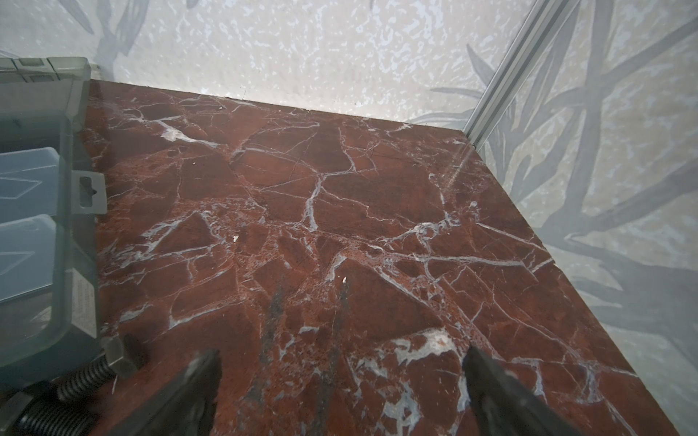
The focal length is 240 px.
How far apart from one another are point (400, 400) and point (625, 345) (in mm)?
275

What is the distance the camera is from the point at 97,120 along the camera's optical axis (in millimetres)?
281

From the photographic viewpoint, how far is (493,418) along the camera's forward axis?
0.079m

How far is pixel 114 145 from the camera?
26.1 centimetres

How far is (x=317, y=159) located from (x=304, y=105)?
160mm

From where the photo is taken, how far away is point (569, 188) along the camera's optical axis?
318mm

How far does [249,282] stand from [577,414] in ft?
0.858

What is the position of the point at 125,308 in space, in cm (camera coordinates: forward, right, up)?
(17.0, -14.7, -5.8)

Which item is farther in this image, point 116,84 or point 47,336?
point 116,84

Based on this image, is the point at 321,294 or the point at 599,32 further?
the point at 599,32

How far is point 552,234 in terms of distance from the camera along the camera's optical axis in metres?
0.336

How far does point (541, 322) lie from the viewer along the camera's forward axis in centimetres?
22.4

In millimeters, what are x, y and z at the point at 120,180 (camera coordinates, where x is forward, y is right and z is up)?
(235, -209, 35)

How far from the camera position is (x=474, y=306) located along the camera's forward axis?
8.70 inches

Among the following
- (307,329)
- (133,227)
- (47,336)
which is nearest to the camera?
(47,336)

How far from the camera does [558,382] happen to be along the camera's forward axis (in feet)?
0.631

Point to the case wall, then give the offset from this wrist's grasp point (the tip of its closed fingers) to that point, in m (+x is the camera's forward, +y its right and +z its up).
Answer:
(64, 233), offset (0.053, -0.164, 0.042)

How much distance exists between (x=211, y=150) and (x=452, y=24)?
376 millimetres
